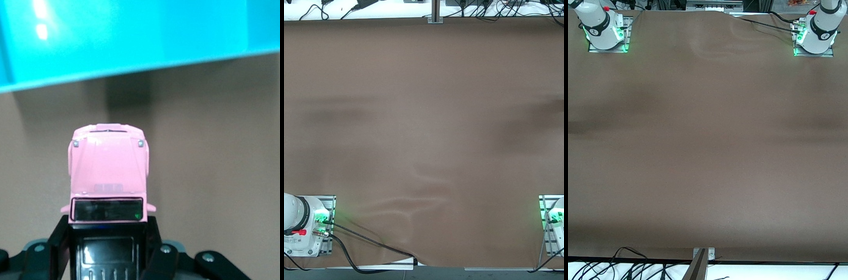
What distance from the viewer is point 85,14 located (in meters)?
0.269

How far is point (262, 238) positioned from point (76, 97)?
1.080 feet

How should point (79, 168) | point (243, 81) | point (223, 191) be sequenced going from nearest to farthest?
point (79, 168) → point (243, 81) → point (223, 191)

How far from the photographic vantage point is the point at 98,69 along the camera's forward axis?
28.0 centimetres

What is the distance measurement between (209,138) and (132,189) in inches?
7.79

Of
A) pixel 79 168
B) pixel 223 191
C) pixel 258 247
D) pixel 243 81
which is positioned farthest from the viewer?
pixel 258 247

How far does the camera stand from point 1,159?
0.280 metres

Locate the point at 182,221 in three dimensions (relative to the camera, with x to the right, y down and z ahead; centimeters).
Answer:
(5.8, 11.3, 32.9)

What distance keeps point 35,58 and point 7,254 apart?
0.226m

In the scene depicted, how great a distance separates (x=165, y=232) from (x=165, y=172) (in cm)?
8.7

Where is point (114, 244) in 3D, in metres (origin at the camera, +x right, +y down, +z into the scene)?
(-0.015, 0.060, 0.135)

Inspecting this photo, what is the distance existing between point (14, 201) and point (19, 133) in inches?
3.46

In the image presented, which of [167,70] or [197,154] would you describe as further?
[197,154]

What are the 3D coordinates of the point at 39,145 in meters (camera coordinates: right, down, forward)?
(-0.124, 0.006, 0.284)

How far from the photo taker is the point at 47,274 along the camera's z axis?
0.089 metres

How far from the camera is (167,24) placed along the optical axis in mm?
284

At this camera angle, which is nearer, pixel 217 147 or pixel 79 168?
pixel 79 168

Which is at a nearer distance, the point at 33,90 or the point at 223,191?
the point at 33,90

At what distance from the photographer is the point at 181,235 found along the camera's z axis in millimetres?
333

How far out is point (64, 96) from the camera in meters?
0.279

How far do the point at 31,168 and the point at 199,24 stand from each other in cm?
27.2

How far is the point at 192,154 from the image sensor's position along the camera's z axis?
31.5cm

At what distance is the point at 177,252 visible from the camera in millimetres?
114
